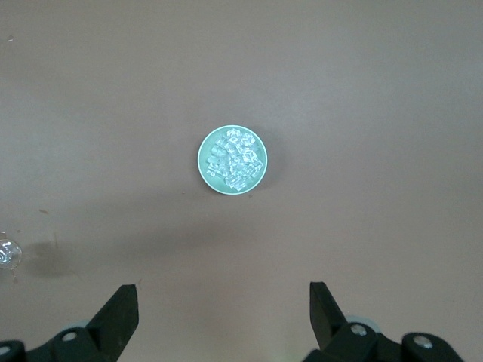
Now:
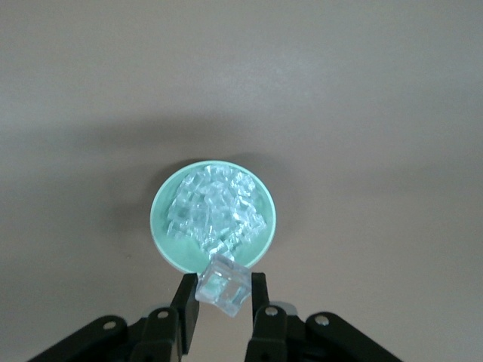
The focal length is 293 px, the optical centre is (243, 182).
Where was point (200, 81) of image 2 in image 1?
[224, 87]
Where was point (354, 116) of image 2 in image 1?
[313, 103]
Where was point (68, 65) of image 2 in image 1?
[155, 83]
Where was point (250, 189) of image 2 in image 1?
[252, 142]
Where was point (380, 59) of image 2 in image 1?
[325, 69]
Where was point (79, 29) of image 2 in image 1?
[162, 64]
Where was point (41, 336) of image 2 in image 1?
[130, 245]
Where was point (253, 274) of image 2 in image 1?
on the gripper
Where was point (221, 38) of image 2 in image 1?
[235, 64]
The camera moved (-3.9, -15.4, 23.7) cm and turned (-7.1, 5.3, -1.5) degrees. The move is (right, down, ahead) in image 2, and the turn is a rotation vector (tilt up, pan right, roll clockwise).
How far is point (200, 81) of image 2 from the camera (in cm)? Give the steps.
Match in image 1: (224, 87)
Lens distortion: small
With the camera's turn undone = (224, 87) rotated by (7.1, -5.3, 1.5) degrees = (198, 43)
Parallax in y = 43 − 81 = -38 px
Pixels from centre = 43 − 182 = -139 px
Depth = (focal length × move down − pixels from centre × move ahead) ÷ parallax = (293 × (-15.4) − (-139) × 23.7) ÷ (-38) = (-4512.2 − (-3294.3)) ÷ (-38) = -1217.9 ÷ (-38) = 32.1 cm
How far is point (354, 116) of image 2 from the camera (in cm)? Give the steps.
Match in image 1: (313, 103)
Lens distortion: small
With the camera's turn undone = (313, 103) rotated by (7.1, -5.3, 1.5) degrees = (290, 66)
Parallax in x = 290 − 354 = -64 px
Pixels from centre = 290 − 243 = 47 px
Depth = (focal length × move right − pixels from centre × move ahead) ÷ parallax = (293 × (-3.9) − 47 × 23.7) ÷ (-64) = (-1142.7 − 1113.9) ÷ (-64) = -2256.6 ÷ (-64) = 35.3 cm
